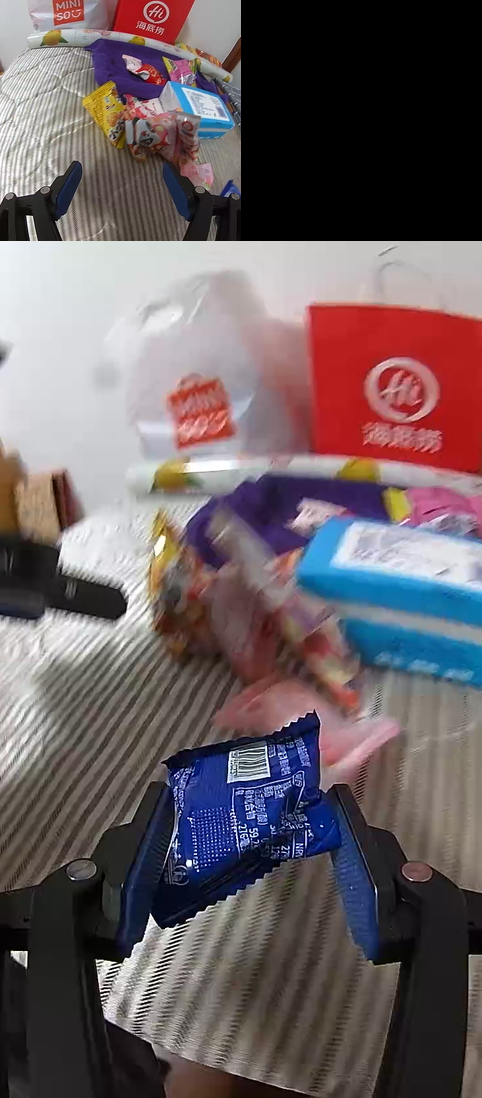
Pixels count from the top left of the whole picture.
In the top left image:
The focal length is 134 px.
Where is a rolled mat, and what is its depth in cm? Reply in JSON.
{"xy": [81, 38], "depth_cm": 29.5}
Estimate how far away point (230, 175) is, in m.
0.203
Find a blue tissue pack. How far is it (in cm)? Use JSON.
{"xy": [199, 107], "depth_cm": 19.2}
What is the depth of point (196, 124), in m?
0.127
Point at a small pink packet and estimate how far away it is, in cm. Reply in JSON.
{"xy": [200, 172], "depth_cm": 17.4}
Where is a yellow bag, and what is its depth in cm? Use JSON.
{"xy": [106, 111], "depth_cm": 16.8}
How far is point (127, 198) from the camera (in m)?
0.148
